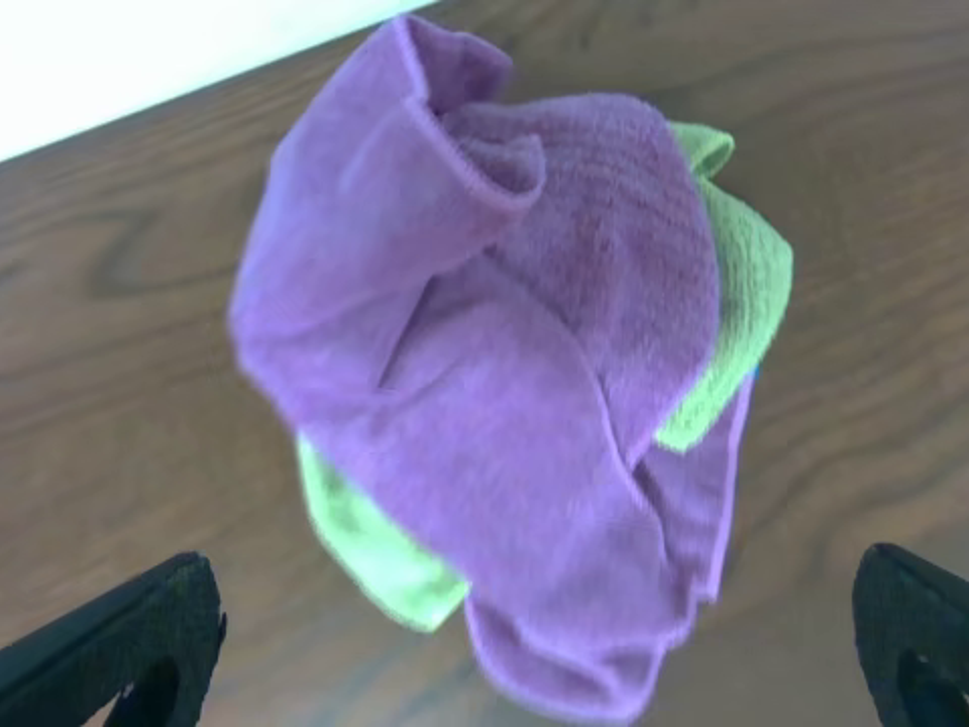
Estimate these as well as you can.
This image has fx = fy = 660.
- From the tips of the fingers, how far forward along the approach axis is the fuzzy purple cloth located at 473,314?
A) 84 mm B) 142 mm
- B
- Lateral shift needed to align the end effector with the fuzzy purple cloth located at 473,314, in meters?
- left by 0.018 m
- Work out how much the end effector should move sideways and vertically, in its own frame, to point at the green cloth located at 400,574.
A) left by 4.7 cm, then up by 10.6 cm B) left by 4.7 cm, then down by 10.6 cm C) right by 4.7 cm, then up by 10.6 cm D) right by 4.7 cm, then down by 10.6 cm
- B
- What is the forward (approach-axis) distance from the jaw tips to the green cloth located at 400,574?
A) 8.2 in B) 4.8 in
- B
